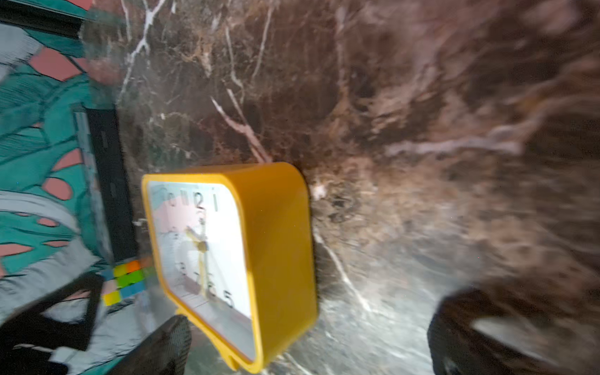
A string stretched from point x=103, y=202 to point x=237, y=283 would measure 14in.
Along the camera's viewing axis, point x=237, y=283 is 6in out.
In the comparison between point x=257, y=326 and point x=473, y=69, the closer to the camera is point x=473, y=69.
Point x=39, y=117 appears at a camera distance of 18in.
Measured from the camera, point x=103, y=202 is 15in away.
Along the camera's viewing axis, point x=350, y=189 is 4in out.
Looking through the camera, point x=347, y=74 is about 4in away.
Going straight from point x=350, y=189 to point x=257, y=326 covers 3in.
